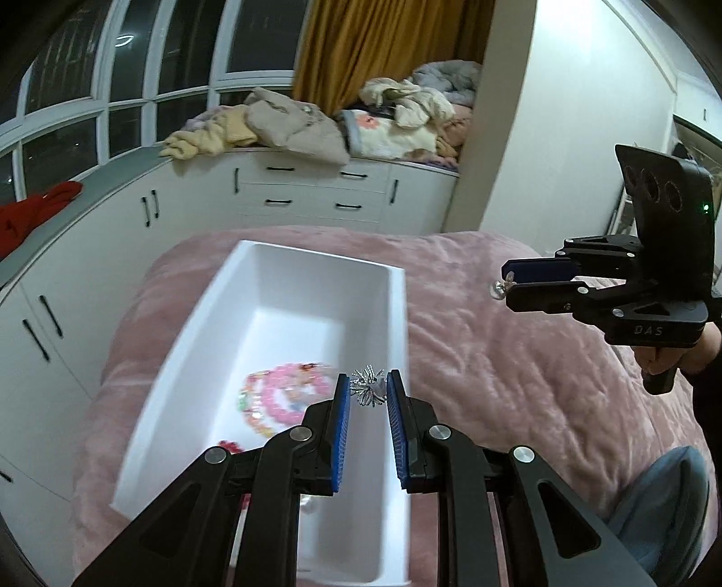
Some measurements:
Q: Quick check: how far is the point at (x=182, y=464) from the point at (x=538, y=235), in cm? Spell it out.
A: One hundred sixty-one centimetres
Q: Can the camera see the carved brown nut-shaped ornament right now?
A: No
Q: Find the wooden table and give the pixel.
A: Not visible
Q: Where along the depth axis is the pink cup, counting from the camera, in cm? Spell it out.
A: Not visible
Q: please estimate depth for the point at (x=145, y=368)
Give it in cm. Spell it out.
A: Twenty-five centimetres
